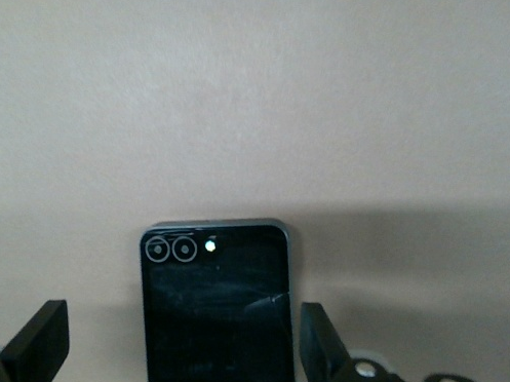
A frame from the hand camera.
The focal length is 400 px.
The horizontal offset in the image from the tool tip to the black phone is 1.2 centimetres to the right.
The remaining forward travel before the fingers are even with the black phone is 2.3 centimetres.
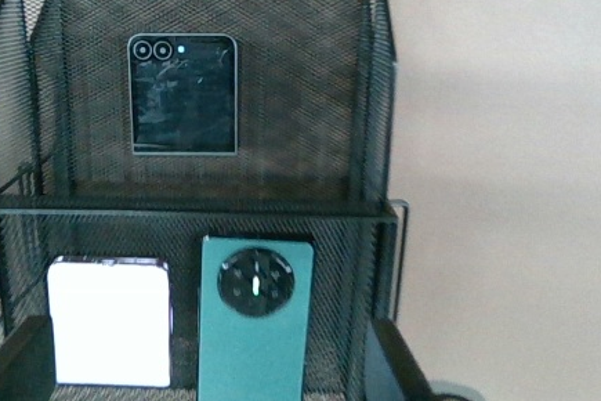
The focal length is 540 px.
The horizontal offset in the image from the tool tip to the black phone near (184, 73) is 4.0 centimetres to the left.
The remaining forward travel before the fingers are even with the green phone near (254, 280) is 15.6 centimetres.
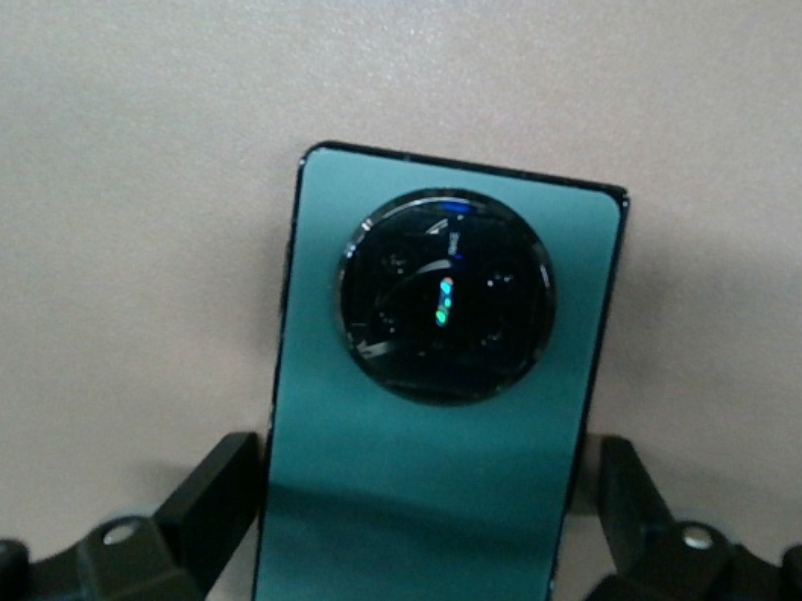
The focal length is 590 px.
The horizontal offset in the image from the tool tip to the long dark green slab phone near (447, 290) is 0.5 centimetres to the right.
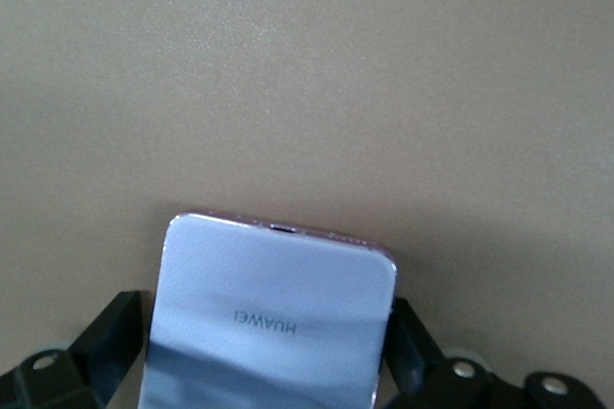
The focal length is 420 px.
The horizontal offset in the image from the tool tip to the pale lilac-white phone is 0.4 centimetres to the right.
